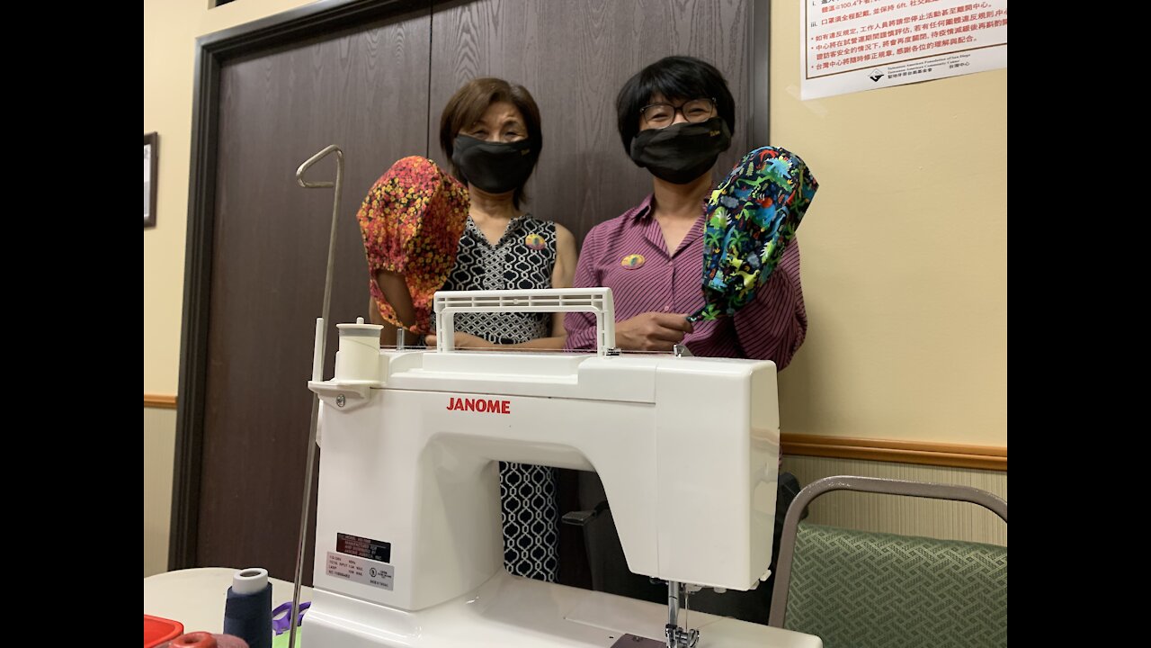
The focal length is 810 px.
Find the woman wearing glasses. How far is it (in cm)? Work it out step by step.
Location: (671, 278)
Edges: (676, 57), (694, 606)
Size in pixels = √((694 − 676)² + (606 − 57)²) = 549 px
Real size ≈ 92.1 cm
Depth = focal length × real size / size in pixels = 810 × 92.1 / 549 = 135.9 cm
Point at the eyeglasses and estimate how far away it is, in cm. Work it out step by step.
Location: (670, 111)
Edges: (640, 117), (715, 107)
Size in pixels = √((715 − 640)² + (117 − 107)²) = 76 px
Real size ≈ 12.8 cm
Depth = focal length × real size / size in pixels = 810 × 12.8 / 76 = 136.4 cm
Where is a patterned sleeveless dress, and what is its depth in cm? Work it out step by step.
Location: (513, 328)
Edges: (509, 225), (533, 578)
Size in pixels = √((533 − 509)² + (578 − 225)²) = 354 px
Real size ≈ 63.4 cm
Depth = focal length × real size / size in pixels = 810 × 63.4 / 354 = 145.1 cm
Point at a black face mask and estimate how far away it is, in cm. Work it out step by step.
Location: (682, 148)
Edges: (632, 160), (730, 139)
Size in pixels = √((730 − 632)² + (160 − 139)²) = 100 px
Real size ≈ 16.8 cm
Depth = focal length × real size / size in pixels = 810 × 16.8 / 100 = 136.1 cm
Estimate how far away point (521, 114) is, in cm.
150.6
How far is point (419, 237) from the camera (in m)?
1.237
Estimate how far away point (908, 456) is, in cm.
143.4
